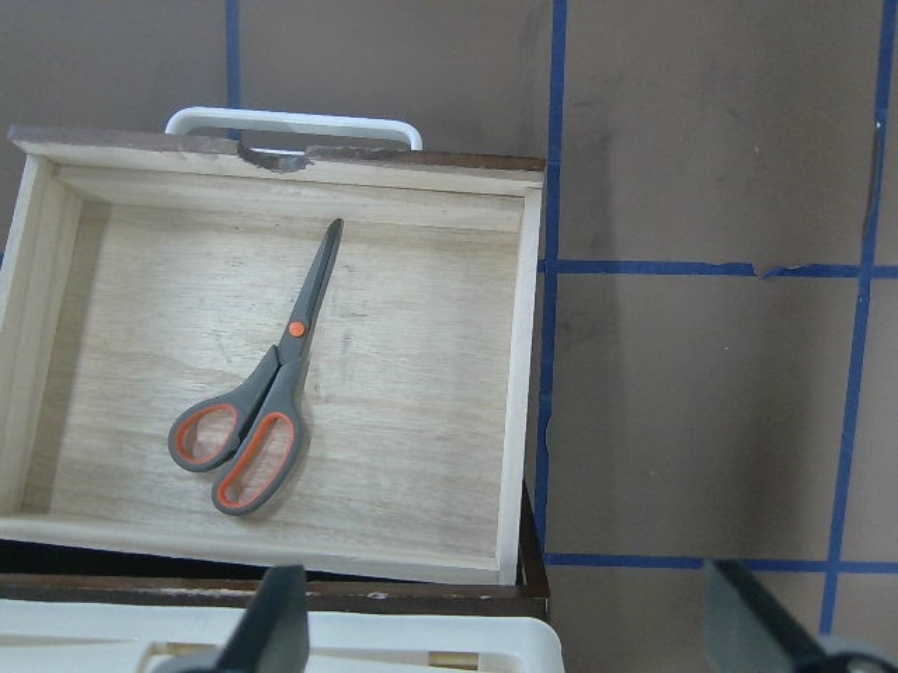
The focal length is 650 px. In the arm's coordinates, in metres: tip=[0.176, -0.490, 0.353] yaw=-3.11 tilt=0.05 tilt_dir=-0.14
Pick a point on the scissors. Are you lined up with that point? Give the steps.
Scissors: at (247, 428)
Where the gripper would land: (491, 393)
Error right in the image: about -0.155 m
Error up in the image: about -0.018 m
Image right, in the arm's axes = (cos(yaw), sin(yaw)) = (cos(-3.11), sin(-3.11)) = (-1.000, -0.032)
Image up, in the arm's axes = (-sin(yaw), cos(yaw)) = (0.032, -1.000)
Move = error right * image right + error up * image up = -0.155 * (-1.000, -0.032) + (-0.018) * (0.032, -1.000) = (0.154, 0.023) m
Target = tip + move = (0.176, -0.490) + (0.154, 0.023) = (0.330, -0.467) m
Distance to move = sqrt(0.154^2 + 0.023^2) = 0.156 m
Lined up (within 0.02 m)? 0.156 >= 0.02, so no
